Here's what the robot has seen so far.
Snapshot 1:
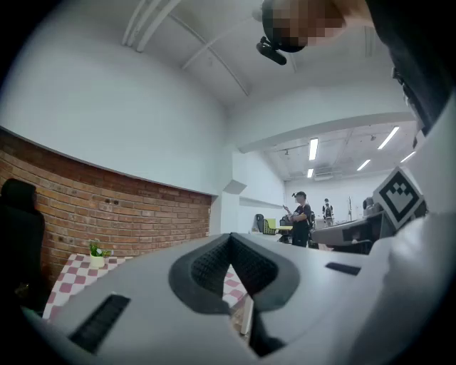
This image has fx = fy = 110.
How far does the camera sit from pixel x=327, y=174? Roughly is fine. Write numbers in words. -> Four hundred thirty-one centimetres
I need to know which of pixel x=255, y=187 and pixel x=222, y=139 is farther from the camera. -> Pixel x=255, y=187
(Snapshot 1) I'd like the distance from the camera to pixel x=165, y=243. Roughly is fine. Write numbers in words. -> Eighty-nine centimetres
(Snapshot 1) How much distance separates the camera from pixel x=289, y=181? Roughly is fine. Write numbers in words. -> Five hundred sixty-one centimetres
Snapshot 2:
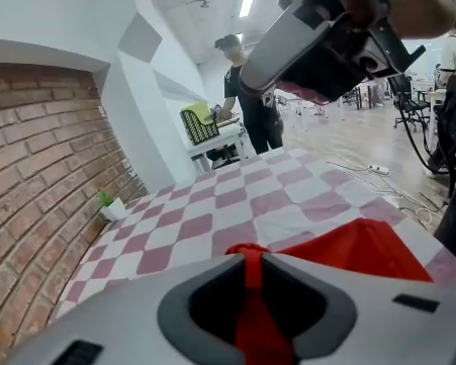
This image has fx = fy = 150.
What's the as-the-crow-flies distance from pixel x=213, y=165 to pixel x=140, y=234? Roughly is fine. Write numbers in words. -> Two hundred twenty-six centimetres
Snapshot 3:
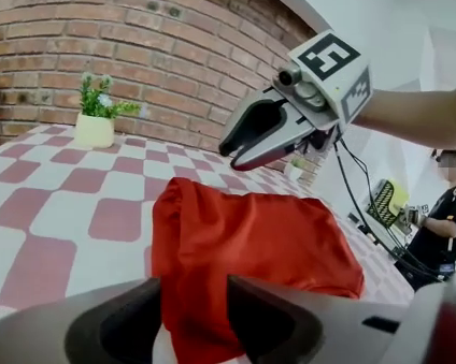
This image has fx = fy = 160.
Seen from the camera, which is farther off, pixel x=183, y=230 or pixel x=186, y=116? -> Pixel x=186, y=116
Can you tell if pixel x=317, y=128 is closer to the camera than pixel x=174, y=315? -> No
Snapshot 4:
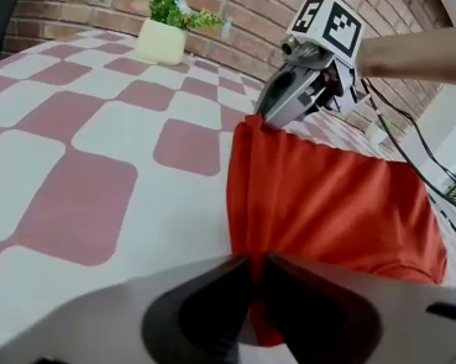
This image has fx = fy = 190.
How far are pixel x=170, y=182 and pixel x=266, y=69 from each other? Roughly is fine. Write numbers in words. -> Fifty-four centimetres
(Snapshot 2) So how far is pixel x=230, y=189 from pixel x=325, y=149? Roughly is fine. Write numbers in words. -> Two hundred twenty-six centimetres
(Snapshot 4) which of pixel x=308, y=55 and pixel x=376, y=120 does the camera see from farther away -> Pixel x=376, y=120
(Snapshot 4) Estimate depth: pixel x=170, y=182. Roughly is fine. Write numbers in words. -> Fifteen centimetres
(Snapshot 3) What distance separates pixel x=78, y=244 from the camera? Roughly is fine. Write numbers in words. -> Twelve centimetres
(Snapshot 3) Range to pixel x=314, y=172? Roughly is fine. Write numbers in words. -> One hundred six centimetres
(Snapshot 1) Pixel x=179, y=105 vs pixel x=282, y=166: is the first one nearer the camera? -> Yes
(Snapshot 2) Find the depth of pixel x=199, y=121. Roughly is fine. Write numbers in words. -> One hundred twenty-five centimetres
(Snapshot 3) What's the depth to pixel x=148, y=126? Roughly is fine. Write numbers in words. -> Fifty-two centimetres
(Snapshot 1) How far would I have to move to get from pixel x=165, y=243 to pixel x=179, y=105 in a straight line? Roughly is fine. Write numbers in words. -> One hundred fifty-one centimetres
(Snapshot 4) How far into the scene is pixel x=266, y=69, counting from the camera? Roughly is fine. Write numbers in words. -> Fifty-two centimetres
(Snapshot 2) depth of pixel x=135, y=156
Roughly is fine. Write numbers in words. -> Eighty centimetres
